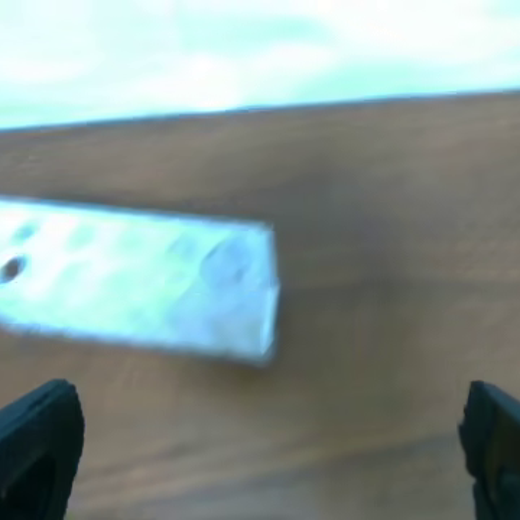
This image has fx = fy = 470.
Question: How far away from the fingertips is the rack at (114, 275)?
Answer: Approximately 17.2 cm

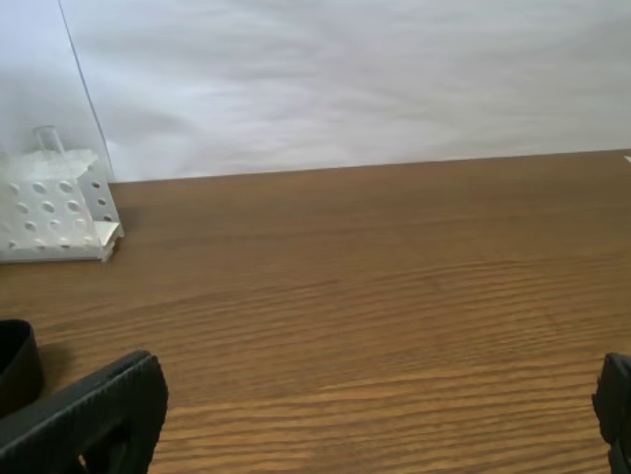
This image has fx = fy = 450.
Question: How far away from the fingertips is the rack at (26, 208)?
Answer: Approximately 44.3 cm

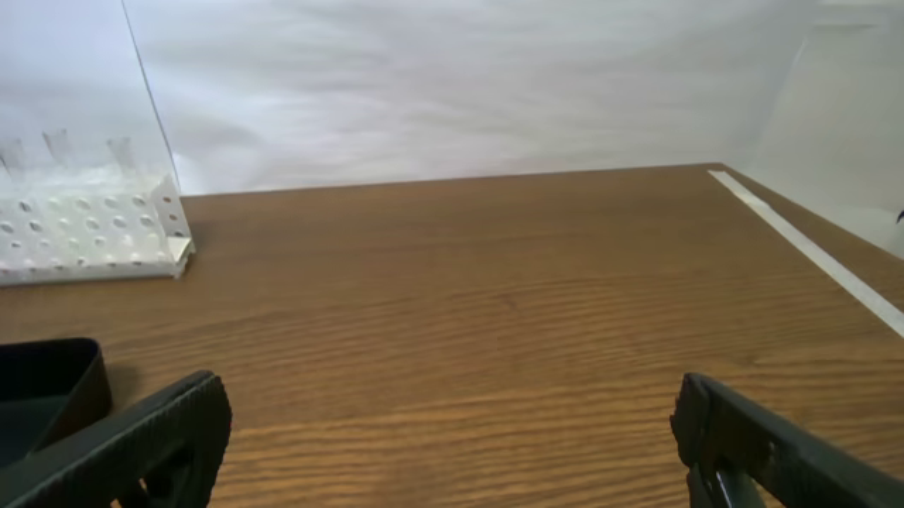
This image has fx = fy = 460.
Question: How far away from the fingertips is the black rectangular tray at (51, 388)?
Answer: Approximately 34.9 cm

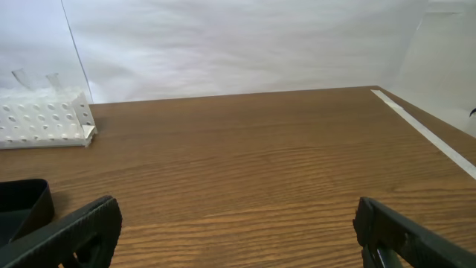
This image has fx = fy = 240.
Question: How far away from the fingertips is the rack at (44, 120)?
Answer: Approximately 44.5 cm

